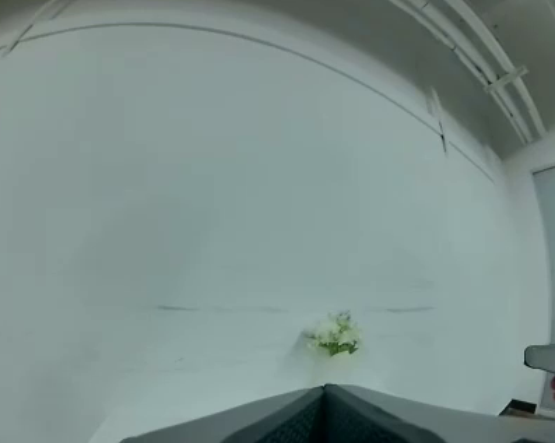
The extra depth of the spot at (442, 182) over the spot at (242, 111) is 25.4 cm.
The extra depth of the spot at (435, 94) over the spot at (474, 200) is 28.7 cm.
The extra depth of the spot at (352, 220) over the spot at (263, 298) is 18.1 cm.
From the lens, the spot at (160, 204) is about 63.6 cm away.
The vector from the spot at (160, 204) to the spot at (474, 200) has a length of 187.7 cm.
